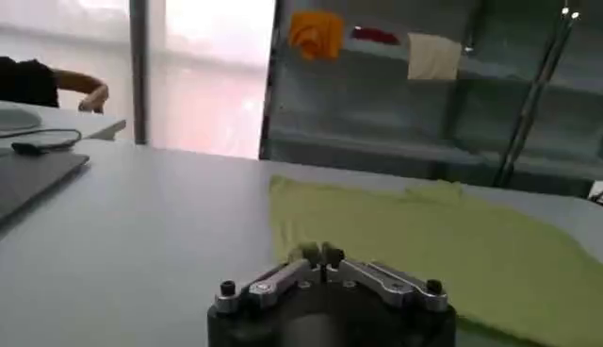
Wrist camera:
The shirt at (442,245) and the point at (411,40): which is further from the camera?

That would be the point at (411,40).

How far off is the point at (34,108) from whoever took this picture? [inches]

Close to 29.8 in.

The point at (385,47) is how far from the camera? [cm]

The point at (385,47) sits about 112.3 cm away.

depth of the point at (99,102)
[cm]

It's 130.7 cm away.

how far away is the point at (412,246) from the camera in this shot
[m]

Estimated at 0.428 m.

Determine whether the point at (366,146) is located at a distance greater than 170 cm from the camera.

No.

